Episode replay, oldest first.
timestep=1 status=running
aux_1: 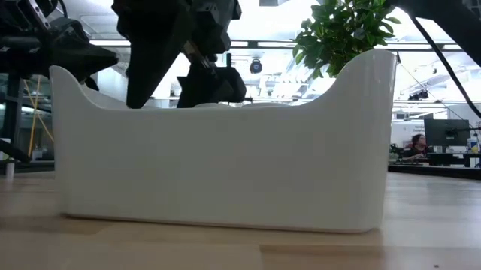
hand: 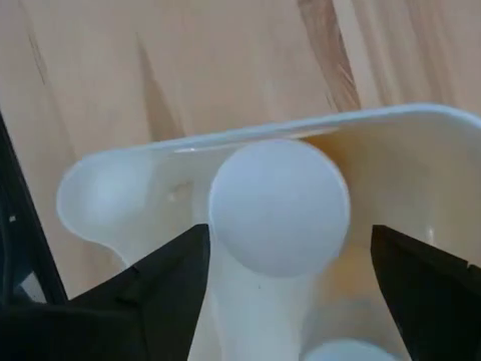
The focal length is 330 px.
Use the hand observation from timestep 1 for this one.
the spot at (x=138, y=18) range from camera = 18.4 cm
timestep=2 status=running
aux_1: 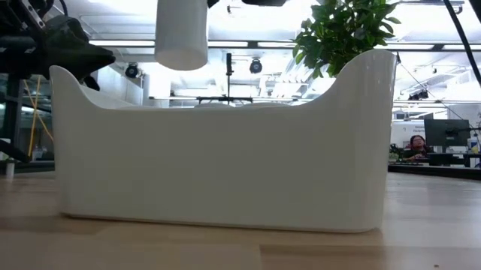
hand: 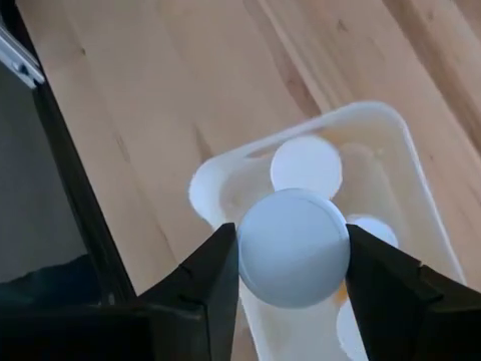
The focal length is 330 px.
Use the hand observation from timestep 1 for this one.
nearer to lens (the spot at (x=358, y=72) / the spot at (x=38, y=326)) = The spot at (x=38, y=326)
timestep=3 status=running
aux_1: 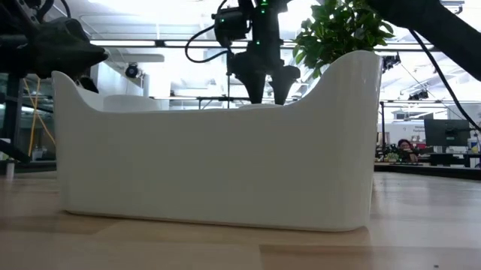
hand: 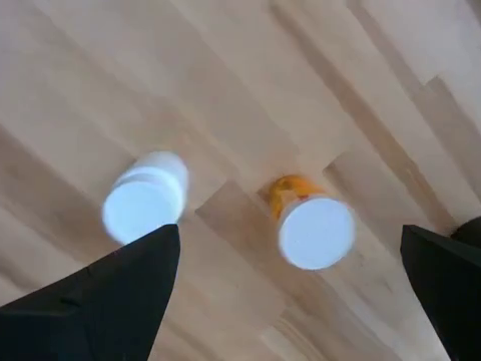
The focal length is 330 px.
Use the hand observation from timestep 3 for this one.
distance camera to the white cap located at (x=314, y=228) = 18.1 cm
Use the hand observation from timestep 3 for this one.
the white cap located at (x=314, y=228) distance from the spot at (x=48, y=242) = 19.0 cm
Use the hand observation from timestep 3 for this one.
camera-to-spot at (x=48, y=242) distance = 24.1 cm
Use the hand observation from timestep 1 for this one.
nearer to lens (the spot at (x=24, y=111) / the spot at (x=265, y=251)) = The spot at (x=265, y=251)
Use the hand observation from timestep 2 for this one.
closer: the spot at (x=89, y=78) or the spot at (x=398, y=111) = The spot at (x=398, y=111)
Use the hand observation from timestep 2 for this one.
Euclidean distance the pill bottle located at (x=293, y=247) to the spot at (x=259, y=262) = 1.1 cm
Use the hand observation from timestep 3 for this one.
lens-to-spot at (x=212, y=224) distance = 25.0 cm
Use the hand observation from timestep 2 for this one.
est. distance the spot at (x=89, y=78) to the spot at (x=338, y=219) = 33.0 cm
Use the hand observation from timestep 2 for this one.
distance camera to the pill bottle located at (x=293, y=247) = 9.4 cm
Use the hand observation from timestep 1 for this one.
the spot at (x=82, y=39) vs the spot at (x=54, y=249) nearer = The spot at (x=82, y=39)
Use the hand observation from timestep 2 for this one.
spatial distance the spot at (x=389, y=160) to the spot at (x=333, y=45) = 11.0 cm
